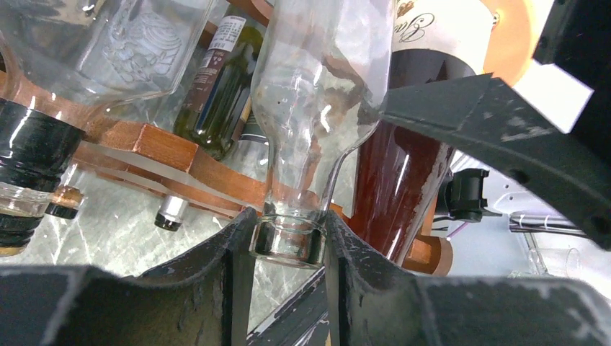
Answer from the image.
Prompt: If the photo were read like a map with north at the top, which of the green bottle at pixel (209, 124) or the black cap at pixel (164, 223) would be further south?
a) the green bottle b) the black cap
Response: b

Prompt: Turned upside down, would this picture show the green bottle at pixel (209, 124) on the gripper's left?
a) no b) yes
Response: a

